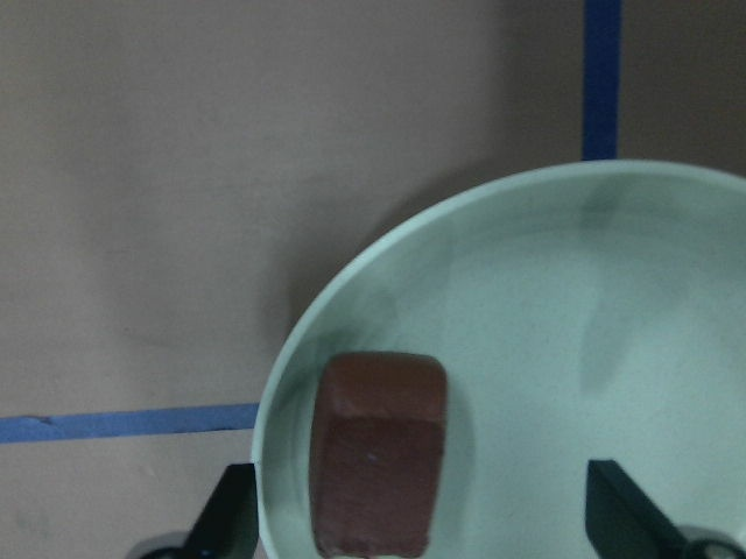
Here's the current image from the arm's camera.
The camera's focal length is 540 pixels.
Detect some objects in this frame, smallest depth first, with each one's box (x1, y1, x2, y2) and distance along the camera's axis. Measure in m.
brown rectangular block: [309, 353, 446, 557]; 0.137 m
blue tape strip: [583, 0, 622, 161]; 0.148 m
light green bowl: [253, 161, 746, 559]; 0.170 m
blue tape strip: [0, 403, 259, 444]; 0.191 m

